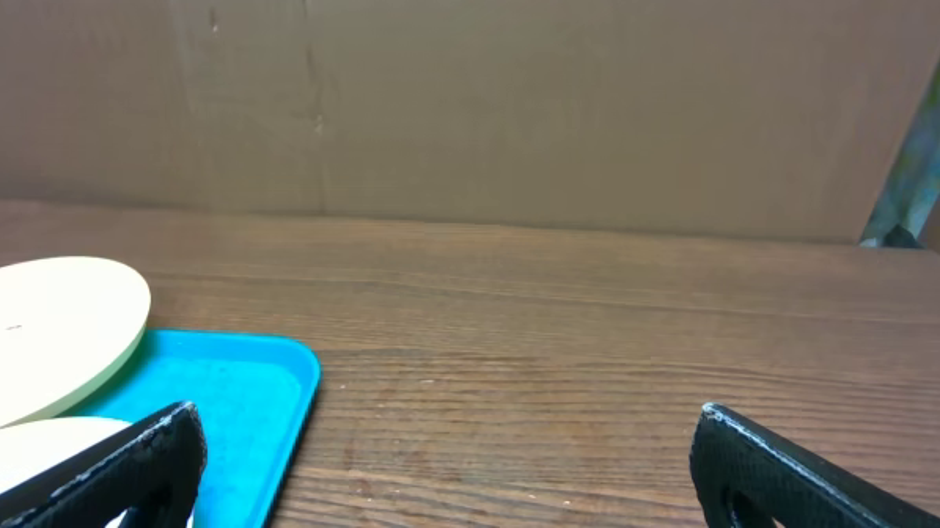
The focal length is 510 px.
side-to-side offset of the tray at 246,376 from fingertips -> left: 14.5 cm
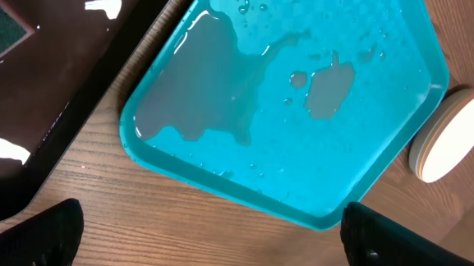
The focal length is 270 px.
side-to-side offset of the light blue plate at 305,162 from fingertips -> right: 12.3 cm
